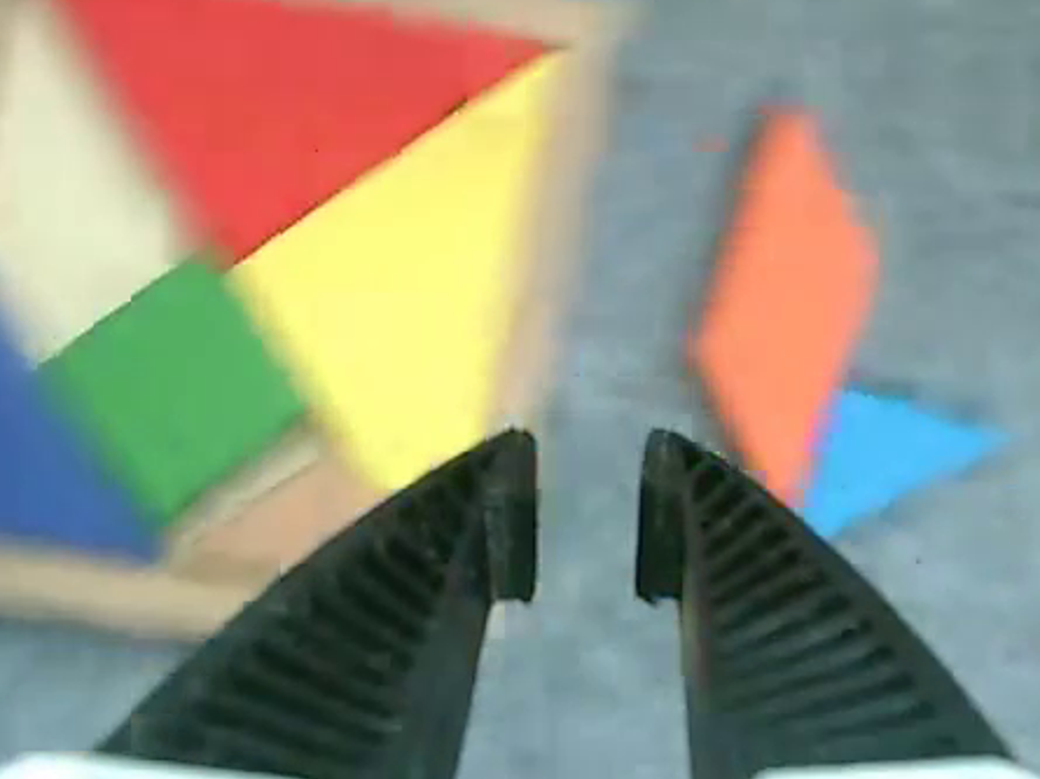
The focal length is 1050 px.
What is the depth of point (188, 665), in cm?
8.5
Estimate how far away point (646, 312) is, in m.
0.20
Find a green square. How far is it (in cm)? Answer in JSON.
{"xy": [178, 382], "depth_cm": 18.9}
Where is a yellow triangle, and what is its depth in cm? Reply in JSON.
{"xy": [419, 300], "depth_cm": 19.2}
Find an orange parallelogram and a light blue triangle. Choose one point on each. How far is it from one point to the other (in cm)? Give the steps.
Orange parallelogram: at (793, 291), depth ≈ 19.6 cm
Light blue triangle: at (898, 447), depth ≈ 19.6 cm
Difference across the image ≈ 3.5 cm
Depth difference = 19.6 - 19.6 = 0.0 cm
Total distance = √(difference across the image² + depth difference²) = √(3.5² + 0.0²) = 3.5 cm
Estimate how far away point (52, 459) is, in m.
0.19
